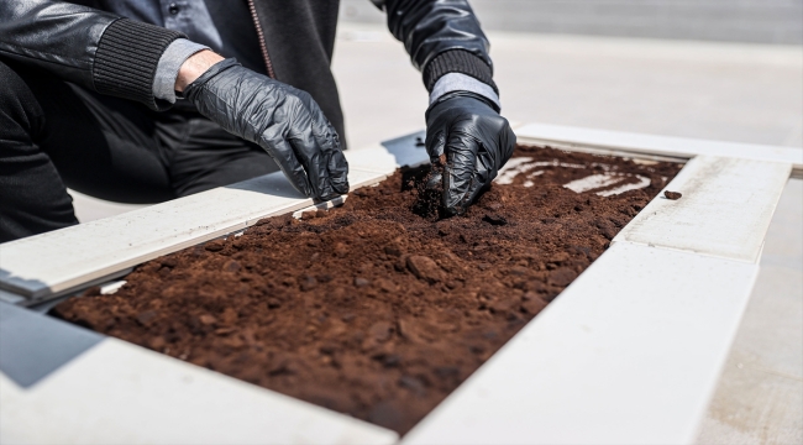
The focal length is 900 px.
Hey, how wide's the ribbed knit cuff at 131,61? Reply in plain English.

My estimate is 3.2 in.

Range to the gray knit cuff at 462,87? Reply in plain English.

Roughly 41.5 in from the viewpoint.

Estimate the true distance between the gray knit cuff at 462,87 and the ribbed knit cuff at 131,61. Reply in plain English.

Roughly 14.6 in.

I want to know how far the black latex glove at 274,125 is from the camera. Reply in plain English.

Its depth is about 36.8 in.

